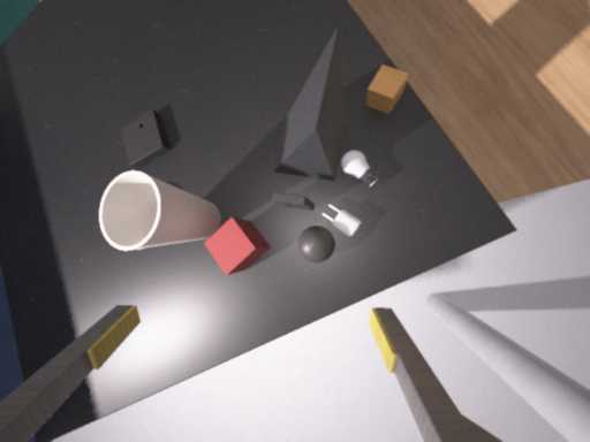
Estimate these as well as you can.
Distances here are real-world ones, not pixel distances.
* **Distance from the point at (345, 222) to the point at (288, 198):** 0.07 m
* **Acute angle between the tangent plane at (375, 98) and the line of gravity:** 1°
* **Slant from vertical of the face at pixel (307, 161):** 0°
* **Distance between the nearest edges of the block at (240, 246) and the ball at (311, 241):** 0.04 m
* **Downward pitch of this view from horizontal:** 74°
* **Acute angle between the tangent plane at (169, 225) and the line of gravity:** 6°
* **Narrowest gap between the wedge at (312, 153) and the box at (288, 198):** 0.03 m
